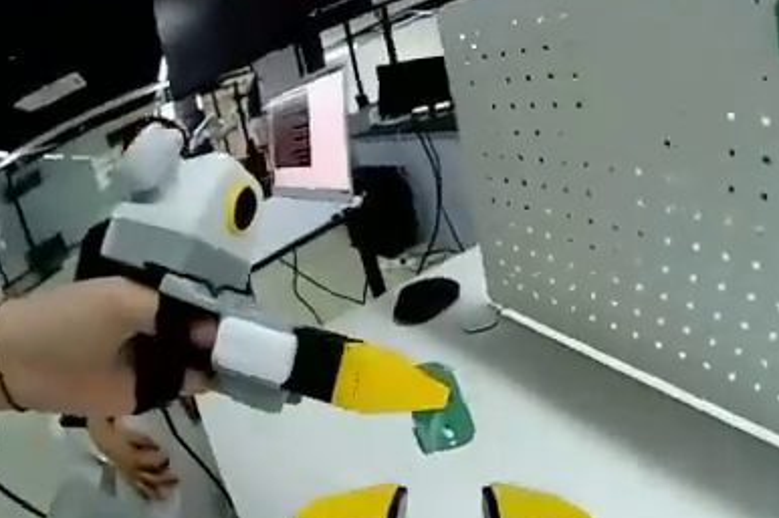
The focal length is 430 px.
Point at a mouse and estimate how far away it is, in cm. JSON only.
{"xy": [422, 299], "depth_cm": 58.8}
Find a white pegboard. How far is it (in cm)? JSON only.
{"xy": [749, 228], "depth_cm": 23.8}
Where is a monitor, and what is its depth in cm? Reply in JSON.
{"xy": [311, 123], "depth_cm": 74.1}
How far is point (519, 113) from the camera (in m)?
0.372
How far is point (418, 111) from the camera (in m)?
2.960
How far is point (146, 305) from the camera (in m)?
0.161
